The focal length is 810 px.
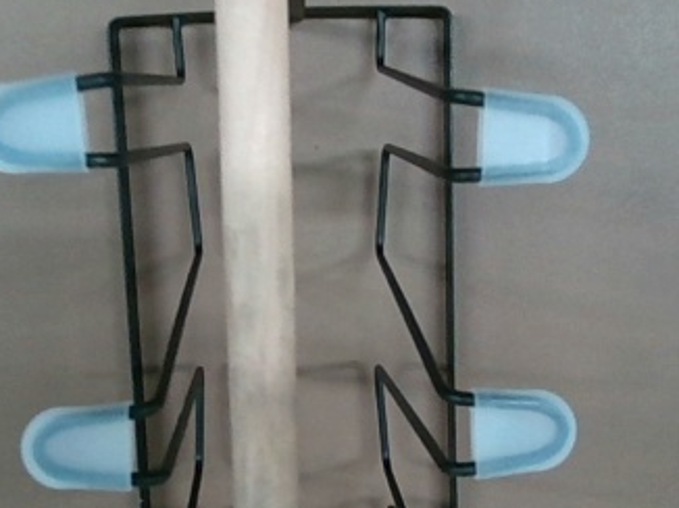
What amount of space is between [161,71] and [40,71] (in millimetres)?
47

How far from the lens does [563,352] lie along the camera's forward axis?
336 mm

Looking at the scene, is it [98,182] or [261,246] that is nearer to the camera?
[261,246]

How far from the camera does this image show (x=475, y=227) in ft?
1.069

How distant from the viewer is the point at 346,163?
0.320m

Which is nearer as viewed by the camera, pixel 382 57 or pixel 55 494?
pixel 382 57

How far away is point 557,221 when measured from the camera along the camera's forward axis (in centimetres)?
32.6

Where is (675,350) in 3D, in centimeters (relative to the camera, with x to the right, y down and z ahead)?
(13.9, 4.0, 33.7)

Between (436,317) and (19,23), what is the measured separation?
201 mm

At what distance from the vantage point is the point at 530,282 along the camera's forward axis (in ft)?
1.083

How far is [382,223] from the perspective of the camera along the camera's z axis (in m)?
0.323

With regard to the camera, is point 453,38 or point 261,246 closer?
point 261,246

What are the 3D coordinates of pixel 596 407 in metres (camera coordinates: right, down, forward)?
(0.107, 0.064, 0.340)

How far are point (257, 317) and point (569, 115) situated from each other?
0.270 feet

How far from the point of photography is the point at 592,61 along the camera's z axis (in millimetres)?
316

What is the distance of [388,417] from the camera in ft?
1.109

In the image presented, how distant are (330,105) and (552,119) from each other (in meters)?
0.149

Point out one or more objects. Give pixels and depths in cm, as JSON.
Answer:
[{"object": "wooden rod handle", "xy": [253, 282], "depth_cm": 15.1}]
